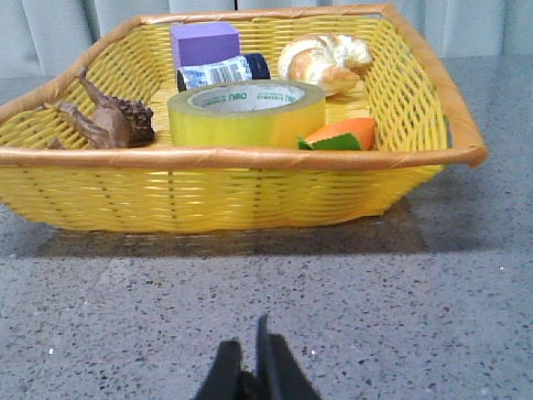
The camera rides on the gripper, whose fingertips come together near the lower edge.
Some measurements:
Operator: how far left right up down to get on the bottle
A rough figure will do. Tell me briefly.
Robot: Just 0 cm to the left and 4 cm up.
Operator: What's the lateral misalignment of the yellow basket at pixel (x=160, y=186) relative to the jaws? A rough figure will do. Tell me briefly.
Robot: 5 cm to the left, more or less.
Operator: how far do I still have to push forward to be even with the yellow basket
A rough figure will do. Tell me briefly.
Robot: 18 cm in the pointing direction.
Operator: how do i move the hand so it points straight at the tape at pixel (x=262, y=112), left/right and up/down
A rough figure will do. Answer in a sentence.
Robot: The move is 1 cm to the right and 2 cm up.
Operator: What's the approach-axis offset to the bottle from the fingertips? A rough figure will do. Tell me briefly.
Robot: 41 cm along the approach axis.
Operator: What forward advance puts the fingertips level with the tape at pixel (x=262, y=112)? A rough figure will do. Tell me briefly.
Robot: About 25 cm, forward only.
